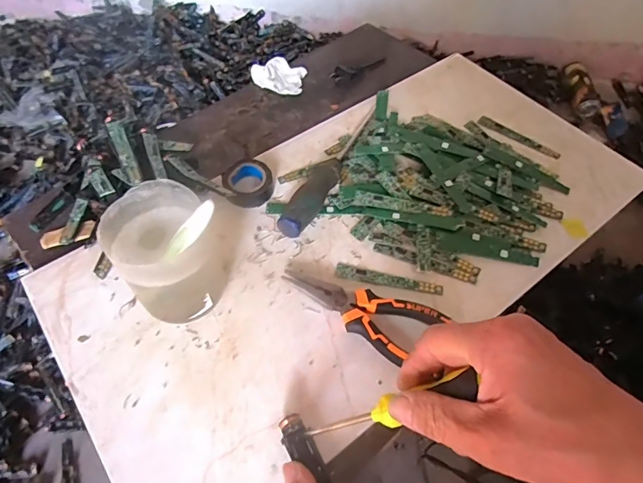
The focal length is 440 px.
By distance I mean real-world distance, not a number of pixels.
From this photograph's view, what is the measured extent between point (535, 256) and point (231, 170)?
313 millimetres

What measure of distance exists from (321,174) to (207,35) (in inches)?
38.11

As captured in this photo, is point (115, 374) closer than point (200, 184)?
Yes

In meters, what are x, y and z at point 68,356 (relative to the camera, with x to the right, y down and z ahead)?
(-0.205, 0.093, 0.359)

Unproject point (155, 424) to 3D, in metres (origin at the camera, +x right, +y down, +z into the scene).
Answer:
(-0.124, 0.137, 0.332)

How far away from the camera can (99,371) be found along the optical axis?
1.158 ft

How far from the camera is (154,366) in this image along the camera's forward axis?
35.8 cm

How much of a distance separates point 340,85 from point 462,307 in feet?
1.100

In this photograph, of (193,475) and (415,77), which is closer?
(193,475)

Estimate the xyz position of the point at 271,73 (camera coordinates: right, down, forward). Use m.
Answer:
(-0.064, -0.213, 0.562)

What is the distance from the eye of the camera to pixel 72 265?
1.334 ft

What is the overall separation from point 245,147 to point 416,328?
0.934 ft

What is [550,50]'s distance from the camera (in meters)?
1.113

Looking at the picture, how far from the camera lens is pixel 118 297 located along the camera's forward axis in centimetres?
39.0

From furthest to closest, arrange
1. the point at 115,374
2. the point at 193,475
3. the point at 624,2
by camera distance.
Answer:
1. the point at 624,2
2. the point at 115,374
3. the point at 193,475

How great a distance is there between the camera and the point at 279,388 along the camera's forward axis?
0.350m

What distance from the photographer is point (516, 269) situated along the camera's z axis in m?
0.419

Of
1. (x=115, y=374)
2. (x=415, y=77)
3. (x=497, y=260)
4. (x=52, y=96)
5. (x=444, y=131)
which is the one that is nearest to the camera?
(x=115, y=374)

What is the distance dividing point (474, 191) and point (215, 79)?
2.982ft

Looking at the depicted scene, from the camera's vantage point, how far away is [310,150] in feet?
1.650

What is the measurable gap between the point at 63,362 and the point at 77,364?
12 millimetres

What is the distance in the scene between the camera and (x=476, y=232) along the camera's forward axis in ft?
1.415

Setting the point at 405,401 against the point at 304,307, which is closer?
the point at 405,401
